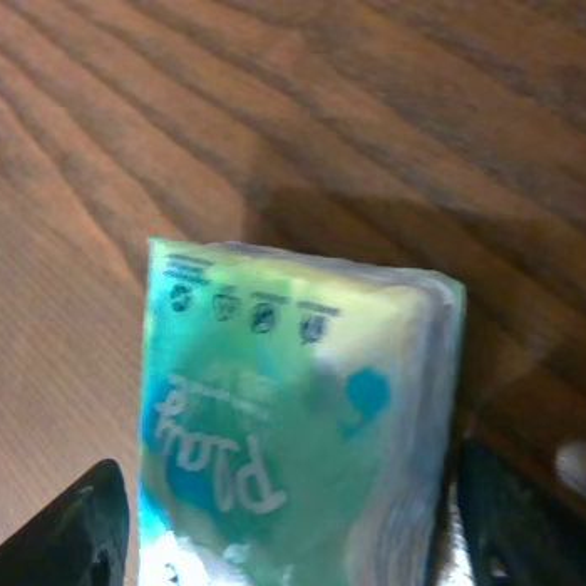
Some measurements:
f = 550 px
[request] what sideways move puts the gripper in line with the teal packet at pixel <300, 367>?
[reply] right 0.3 centimeters
[request] What vertical correction in the tool frame aligns the tool tip with the teal packet at pixel <300, 367>?
[reply] up 3.1 centimeters
